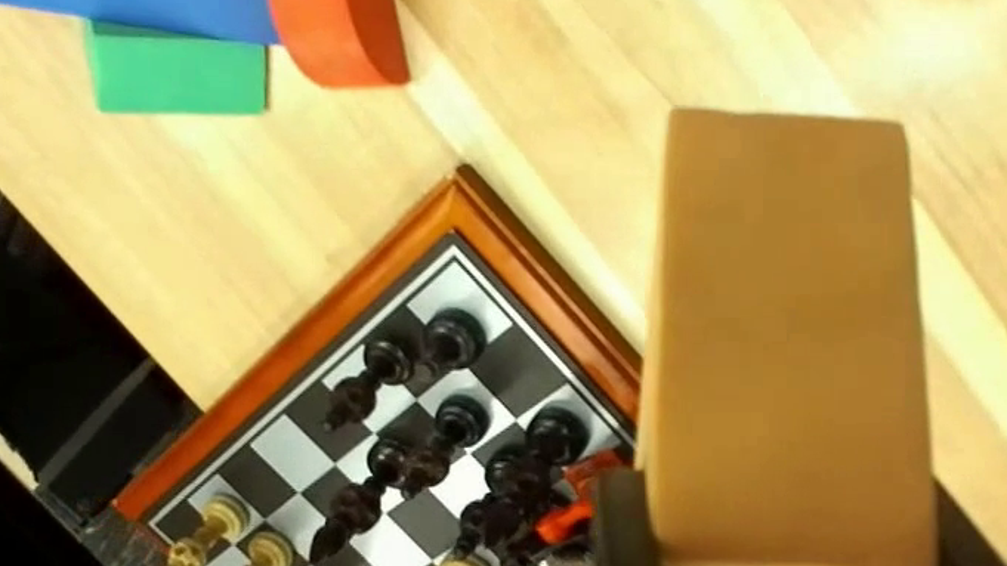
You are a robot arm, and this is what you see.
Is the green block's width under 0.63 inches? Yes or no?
No.
